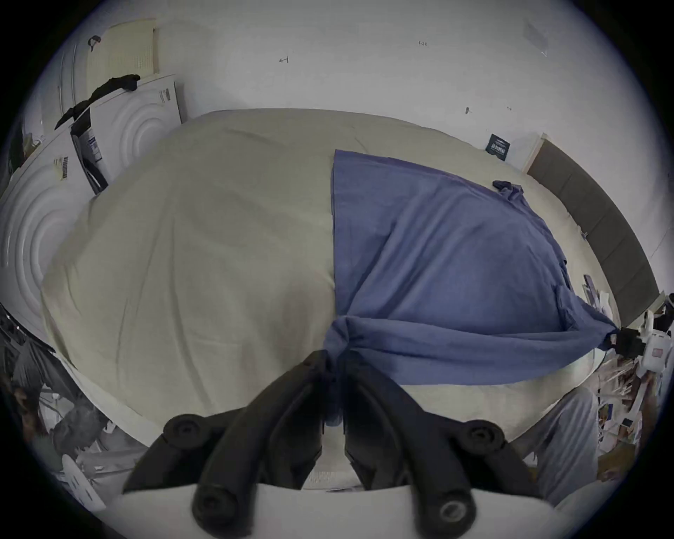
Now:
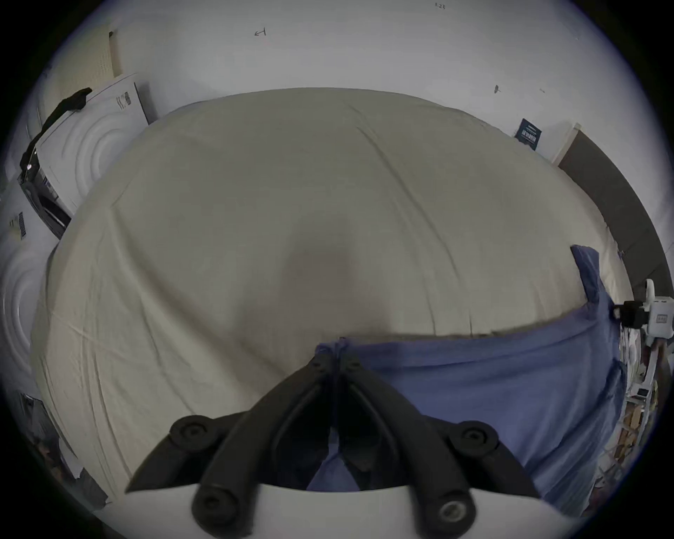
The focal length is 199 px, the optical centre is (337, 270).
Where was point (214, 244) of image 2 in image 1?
[287, 176]
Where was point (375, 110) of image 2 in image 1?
[368, 129]
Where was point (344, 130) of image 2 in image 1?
[348, 140]
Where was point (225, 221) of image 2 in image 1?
[291, 170]
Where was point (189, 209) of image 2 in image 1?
[264, 164]
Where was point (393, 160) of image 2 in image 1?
[376, 155]
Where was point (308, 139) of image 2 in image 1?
[328, 142]
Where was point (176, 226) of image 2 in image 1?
[257, 170]
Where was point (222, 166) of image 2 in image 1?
[279, 150]
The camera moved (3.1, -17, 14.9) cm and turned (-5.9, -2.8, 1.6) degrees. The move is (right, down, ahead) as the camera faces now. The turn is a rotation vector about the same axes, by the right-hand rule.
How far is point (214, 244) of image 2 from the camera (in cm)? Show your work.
Same point in image 1: (287, 176)
Lens distortion: too large to triangulate
Depth ≈ 15.3 cm
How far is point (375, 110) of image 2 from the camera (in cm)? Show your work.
Same point in image 1: (368, 129)
Lens distortion: too large to triangulate
Depth ≈ 35.4 cm
